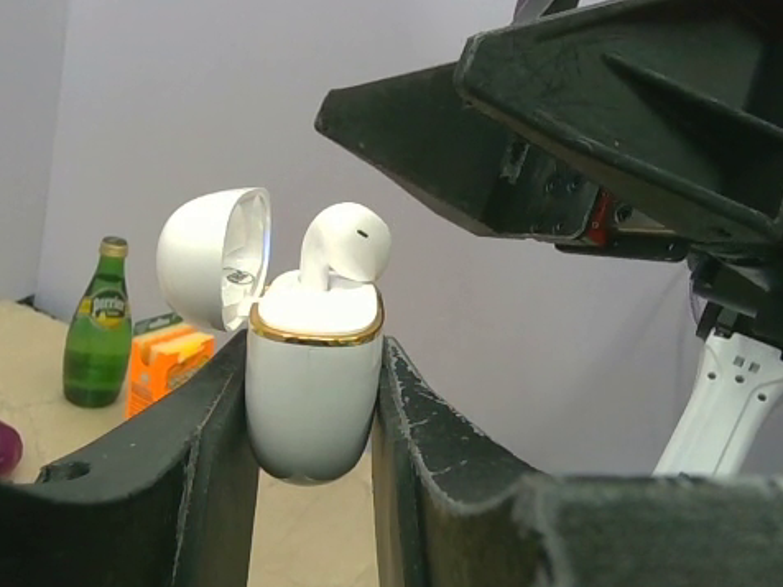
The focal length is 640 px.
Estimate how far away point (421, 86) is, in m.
0.207
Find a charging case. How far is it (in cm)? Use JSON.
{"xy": [315, 342], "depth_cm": 10.2}
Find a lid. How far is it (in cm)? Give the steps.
Pixel: (194, 285)
Opposite edges: (213, 194), (213, 328)
Span in pixels = 328 − 194 = 134 px
Actual span ≈ 2.6 cm
Depth = focal length × actual span ÷ span in pixels = 640 × 2.6 ÷ 134 = 12.4 cm
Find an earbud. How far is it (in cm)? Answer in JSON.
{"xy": [347, 239], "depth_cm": 12.9}
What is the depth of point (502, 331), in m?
0.717
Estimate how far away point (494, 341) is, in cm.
72.1
